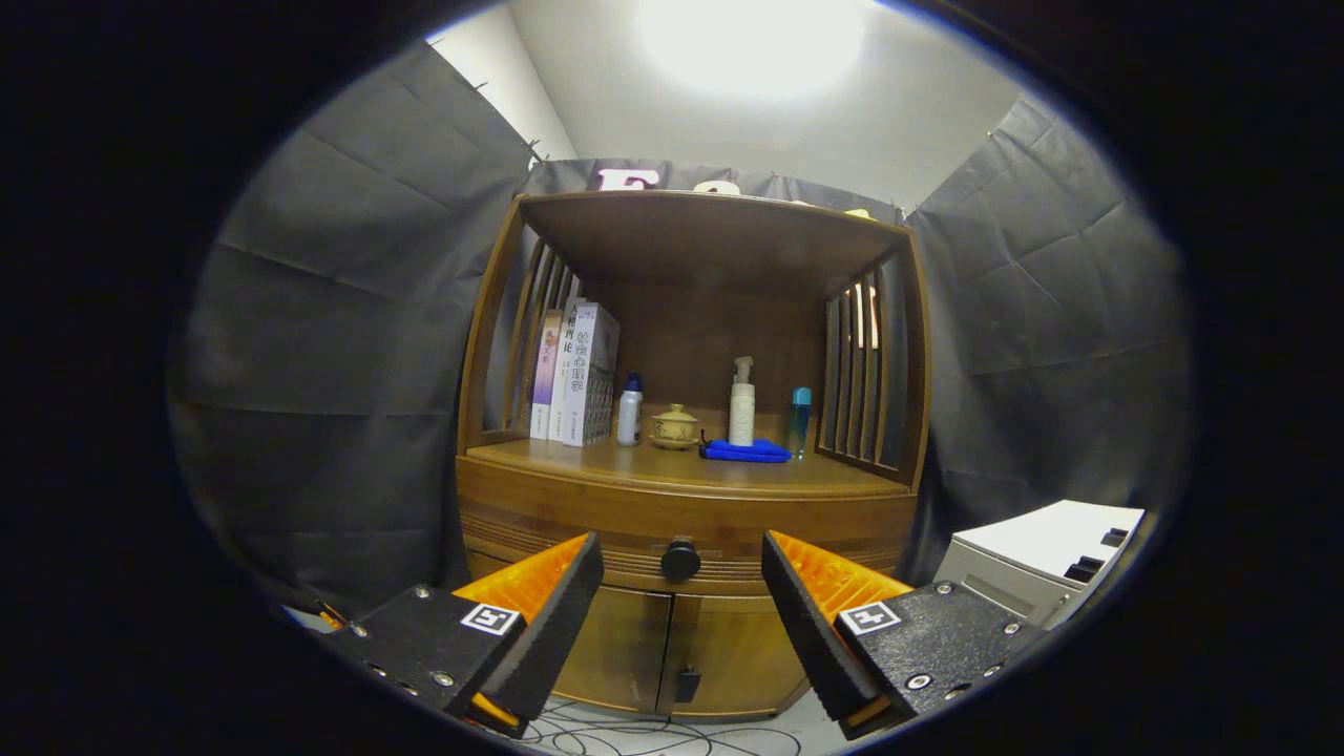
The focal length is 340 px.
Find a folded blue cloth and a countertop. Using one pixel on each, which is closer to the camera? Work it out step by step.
Folded blue cloth: pixel (746, 452), depth: about 53.7 cm
Countertop: pixel (630, 467), depth: about 40.8 cm
Compare the depths: 40.8 < 53.7
Answer: countertop
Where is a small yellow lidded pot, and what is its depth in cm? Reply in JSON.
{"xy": [675, 427], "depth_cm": 58.0}
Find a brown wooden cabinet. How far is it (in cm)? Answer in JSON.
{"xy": [588, 504], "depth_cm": 32.9}
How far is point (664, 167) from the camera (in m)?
1.365
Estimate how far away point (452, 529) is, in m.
0.805
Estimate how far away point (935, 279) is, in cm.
106.7
